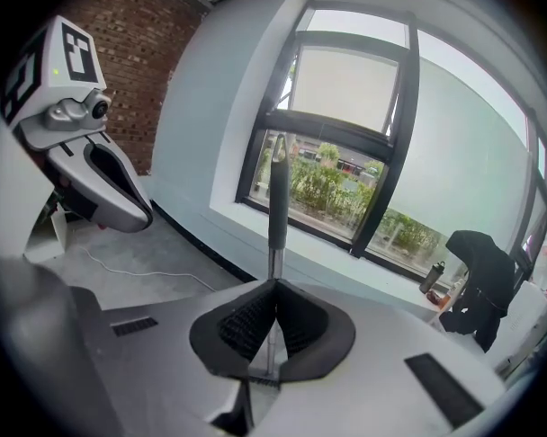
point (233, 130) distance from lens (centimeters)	70.7
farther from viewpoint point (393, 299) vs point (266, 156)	point (266, 156)
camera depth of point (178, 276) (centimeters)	70.4
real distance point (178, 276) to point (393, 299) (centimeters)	117.6
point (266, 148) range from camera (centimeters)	97.0
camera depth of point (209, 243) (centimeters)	89.9
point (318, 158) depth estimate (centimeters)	83.4
